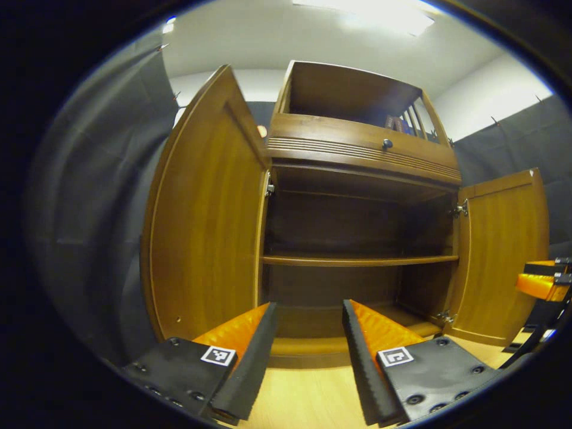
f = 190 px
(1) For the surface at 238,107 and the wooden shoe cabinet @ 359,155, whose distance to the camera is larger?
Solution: wooden shoe cabinet @ 359,155
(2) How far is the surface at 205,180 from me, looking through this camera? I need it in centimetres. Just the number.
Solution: 16.9
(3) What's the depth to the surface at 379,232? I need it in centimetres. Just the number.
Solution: 75.5
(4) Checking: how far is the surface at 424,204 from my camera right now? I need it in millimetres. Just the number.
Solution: 588
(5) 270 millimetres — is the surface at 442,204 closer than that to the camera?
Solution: No.
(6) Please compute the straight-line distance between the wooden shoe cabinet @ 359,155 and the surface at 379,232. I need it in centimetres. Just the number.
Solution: 49.8
